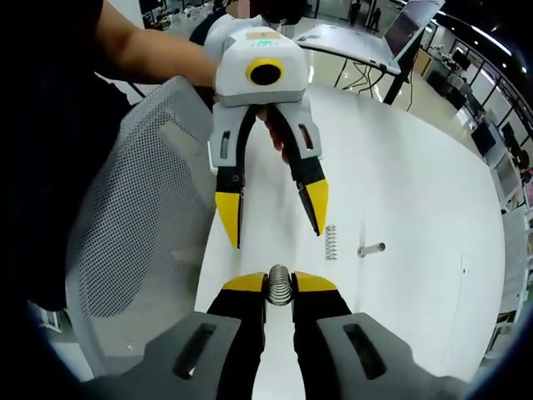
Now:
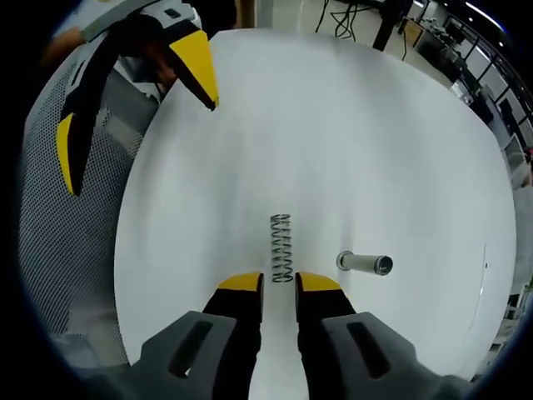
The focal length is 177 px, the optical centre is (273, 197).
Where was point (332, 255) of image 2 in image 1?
[355, 249]
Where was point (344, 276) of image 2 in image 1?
[361, 260]
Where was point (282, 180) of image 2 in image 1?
[330, 209]
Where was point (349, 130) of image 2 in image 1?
[365, 180]
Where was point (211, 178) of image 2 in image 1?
[292, 205]
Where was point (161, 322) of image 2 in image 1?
hidden
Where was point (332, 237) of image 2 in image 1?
[355, 239]
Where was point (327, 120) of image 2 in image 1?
[353, 174]
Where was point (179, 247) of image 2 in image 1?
[272, 244]
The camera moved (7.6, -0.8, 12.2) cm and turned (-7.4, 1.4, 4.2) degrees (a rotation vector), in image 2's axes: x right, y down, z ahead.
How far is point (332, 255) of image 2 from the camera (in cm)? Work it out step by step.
Same point in image 1: (355, 249)
Lens distortion: too large to triangulate
Depth ~ 13.1 cm
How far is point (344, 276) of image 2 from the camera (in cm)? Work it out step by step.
Same point in image 1: (361, 260)
Lens distortion: too large to triangulate
Depth ~ 12.6 cm
